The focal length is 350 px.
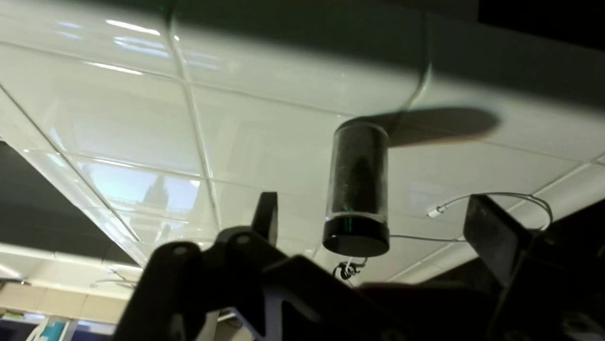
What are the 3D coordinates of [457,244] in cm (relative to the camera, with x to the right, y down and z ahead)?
(19.5, 9.3, 43.8)

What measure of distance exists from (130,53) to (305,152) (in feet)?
0.499

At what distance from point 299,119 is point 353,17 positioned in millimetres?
83

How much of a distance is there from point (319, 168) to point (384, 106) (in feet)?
0.349

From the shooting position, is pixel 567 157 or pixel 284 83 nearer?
pixel 284 83

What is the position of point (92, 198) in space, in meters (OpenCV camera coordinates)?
(-0.281, 0.038, 0.473)

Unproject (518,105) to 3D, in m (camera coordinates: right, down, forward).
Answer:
(0.141, -0.043, 0.228)

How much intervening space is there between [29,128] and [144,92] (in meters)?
0.156

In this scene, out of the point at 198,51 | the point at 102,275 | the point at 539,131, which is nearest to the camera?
the point at 198,51

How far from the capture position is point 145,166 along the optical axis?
1.223 ft

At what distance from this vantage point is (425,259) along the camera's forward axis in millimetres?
505

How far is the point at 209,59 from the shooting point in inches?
8.95

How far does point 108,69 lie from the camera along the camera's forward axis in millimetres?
248

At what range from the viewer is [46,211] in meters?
0.928

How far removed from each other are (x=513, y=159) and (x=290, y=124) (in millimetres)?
179

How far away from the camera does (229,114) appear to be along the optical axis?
27.6 cm

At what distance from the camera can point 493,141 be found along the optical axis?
0.261 metres

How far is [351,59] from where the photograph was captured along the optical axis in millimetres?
217

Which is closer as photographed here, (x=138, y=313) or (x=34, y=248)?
(x=138, y=313)

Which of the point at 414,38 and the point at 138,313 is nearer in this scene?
the point at 138,313

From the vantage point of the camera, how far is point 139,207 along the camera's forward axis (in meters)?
0.478

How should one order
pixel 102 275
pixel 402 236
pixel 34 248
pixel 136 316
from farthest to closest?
pixel 102 275, pixel 34 248, pixel 402 236, pixel 136 316

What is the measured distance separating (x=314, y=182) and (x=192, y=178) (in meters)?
0.136
